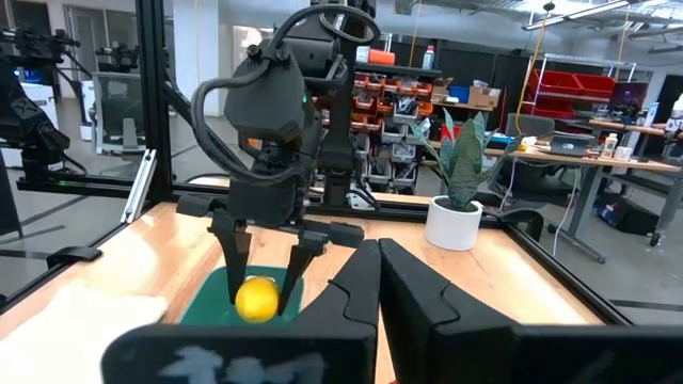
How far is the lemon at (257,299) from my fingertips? Close to 9.5 in.
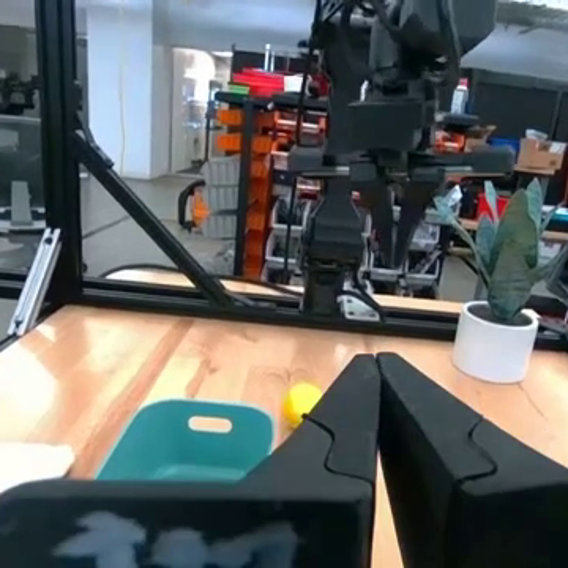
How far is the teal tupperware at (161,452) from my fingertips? Close to 12.9 in.
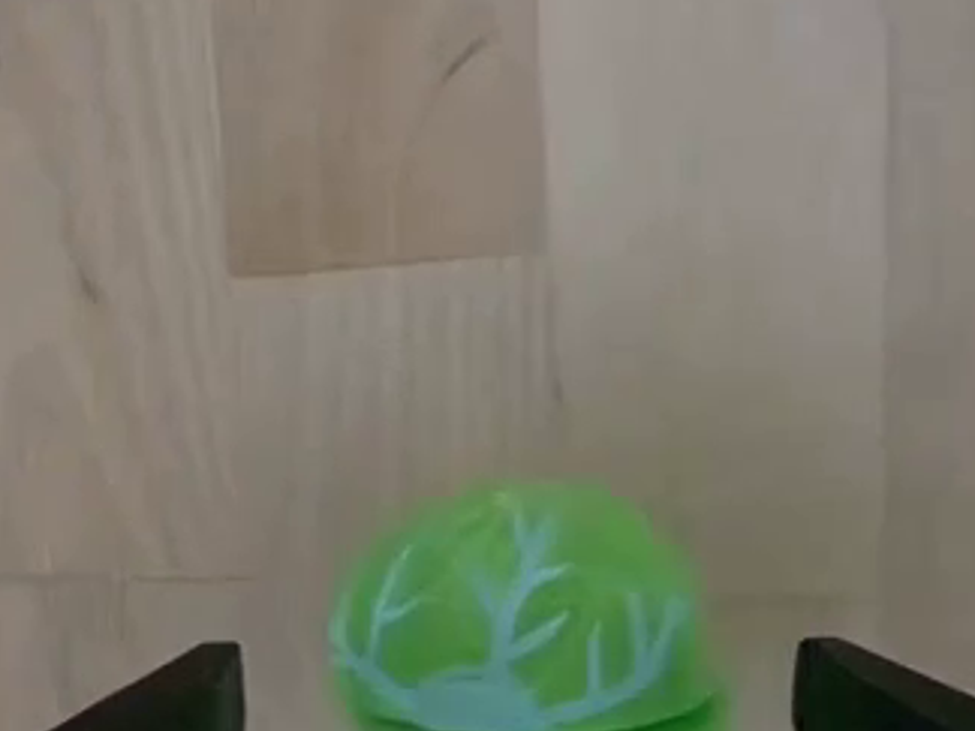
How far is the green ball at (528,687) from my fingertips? Close to 0.1 in.
